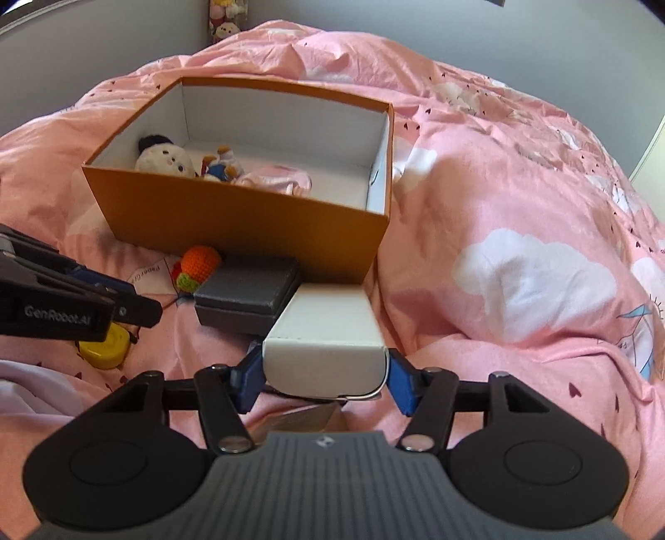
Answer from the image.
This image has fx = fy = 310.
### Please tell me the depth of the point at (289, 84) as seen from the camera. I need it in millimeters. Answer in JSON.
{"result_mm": 336}

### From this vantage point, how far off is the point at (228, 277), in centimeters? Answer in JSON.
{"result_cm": 25.5}

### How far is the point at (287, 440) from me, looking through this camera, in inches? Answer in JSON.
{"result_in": 2.2}

